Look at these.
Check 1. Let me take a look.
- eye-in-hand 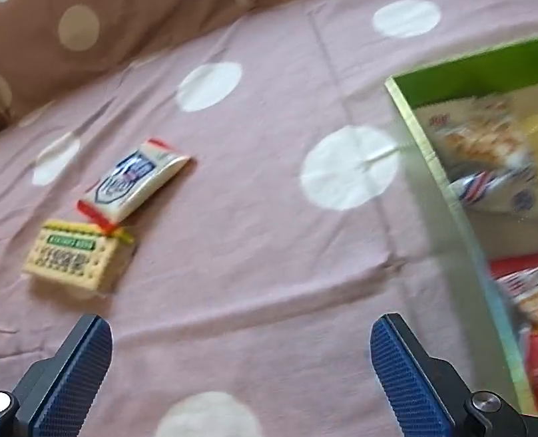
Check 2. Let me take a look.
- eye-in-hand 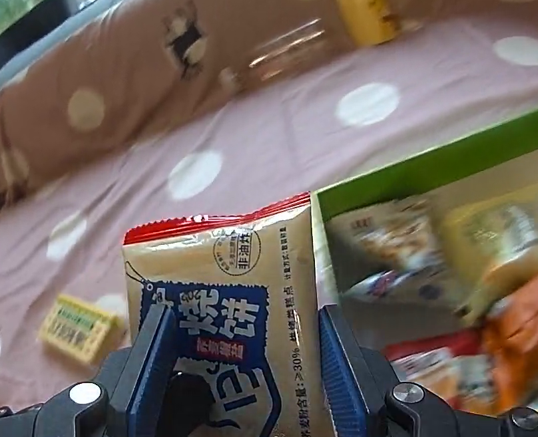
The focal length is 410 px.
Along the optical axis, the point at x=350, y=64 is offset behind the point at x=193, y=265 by 35.5 centimeters.
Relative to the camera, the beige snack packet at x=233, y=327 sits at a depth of 12.1 centimeters.
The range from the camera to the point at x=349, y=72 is 47.5 centimeters.
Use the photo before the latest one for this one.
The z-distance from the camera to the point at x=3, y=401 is 6.7 centimeters.
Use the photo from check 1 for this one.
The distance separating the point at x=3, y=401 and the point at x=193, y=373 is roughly 16.5 centimeters.
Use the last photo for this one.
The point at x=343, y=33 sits 52.6 centimeters from the camera.
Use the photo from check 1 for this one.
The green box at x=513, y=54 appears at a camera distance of 19.1 centimeters.
